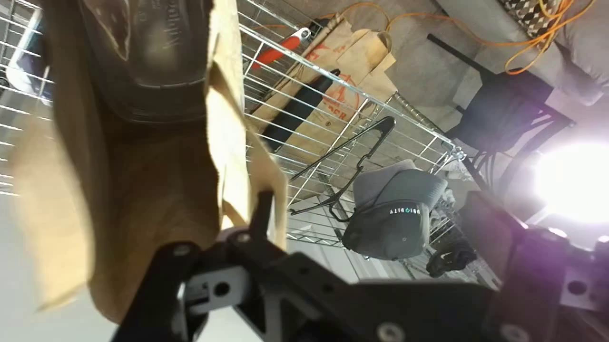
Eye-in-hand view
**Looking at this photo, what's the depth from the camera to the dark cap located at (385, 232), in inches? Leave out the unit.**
32.2

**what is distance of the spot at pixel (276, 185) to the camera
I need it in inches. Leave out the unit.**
6.4

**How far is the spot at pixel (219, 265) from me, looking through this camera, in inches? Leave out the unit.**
4.4

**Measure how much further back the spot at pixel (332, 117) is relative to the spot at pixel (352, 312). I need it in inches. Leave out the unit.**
36.9

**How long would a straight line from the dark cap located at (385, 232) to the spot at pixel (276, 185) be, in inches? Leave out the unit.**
27.5

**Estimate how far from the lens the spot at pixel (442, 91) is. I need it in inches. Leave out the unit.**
81.6

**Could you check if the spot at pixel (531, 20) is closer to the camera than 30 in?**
No

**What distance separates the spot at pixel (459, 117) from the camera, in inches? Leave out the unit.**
87.4

